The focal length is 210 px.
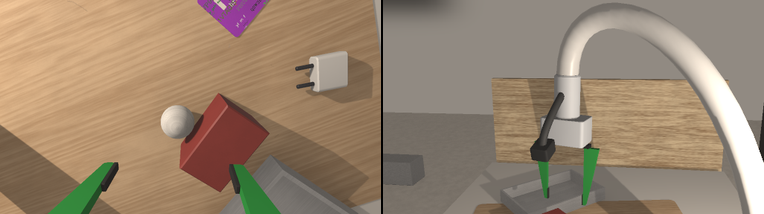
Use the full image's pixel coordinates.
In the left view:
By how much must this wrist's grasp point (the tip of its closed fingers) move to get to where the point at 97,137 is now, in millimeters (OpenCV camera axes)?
(-96, -3, 106)

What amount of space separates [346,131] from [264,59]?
13.2cm

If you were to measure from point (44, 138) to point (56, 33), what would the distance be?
0.118 metres

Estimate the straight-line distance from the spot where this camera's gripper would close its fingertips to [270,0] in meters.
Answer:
0.182

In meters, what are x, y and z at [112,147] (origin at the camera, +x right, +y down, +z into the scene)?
(-0.091, 0.047, 0.239)

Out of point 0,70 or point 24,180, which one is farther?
point 24,180

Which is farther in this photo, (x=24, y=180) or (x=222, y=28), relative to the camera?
(x=24, y=180)

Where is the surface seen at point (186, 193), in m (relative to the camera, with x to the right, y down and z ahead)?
(-0.005, 0.107, 0.257)

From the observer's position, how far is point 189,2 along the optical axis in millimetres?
200

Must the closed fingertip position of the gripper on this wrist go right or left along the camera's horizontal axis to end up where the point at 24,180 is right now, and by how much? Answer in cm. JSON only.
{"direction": "left", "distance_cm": 18.9}

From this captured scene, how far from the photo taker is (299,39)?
8.30 inches

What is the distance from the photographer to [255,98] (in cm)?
22.6

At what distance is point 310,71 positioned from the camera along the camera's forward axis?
218 millimetres

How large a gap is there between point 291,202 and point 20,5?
1.209 ft

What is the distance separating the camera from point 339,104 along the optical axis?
0.754ft

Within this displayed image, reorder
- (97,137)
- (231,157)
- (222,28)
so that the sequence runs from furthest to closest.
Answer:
(97,137) > (222,28) > (231,157)

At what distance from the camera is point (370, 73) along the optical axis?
0.221 meters

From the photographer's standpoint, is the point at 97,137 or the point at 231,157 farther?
the point at 97,137

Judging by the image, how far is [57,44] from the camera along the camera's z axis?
0.683 ft

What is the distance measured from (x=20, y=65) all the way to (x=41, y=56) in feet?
0.081

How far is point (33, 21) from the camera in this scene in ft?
0.663

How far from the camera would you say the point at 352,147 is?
244 mm

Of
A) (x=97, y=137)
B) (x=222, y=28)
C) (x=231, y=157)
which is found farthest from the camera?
(x=97, y=137)

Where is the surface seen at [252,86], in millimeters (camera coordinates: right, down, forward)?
(67, -22, 223)

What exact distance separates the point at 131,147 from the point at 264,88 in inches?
6.47

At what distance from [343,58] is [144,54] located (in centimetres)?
19.8
